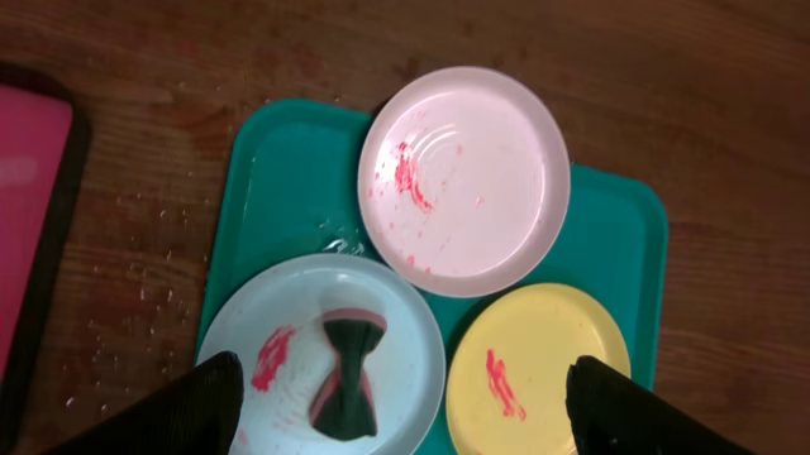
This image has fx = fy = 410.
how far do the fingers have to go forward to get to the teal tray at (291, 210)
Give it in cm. Approximately 22.7 cm.
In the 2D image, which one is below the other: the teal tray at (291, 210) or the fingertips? The fingertips.
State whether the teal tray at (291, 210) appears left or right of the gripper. Left.
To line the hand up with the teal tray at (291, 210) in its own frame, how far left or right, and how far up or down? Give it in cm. 9.0 cm left; 5.8 cm down.
